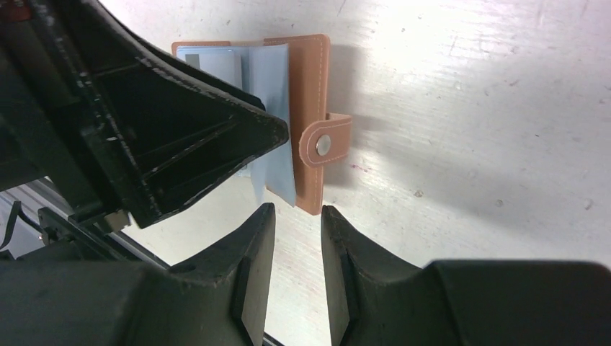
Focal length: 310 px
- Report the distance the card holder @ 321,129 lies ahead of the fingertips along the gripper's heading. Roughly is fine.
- 2 cm along the approach axis.
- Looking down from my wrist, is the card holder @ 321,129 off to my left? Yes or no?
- no
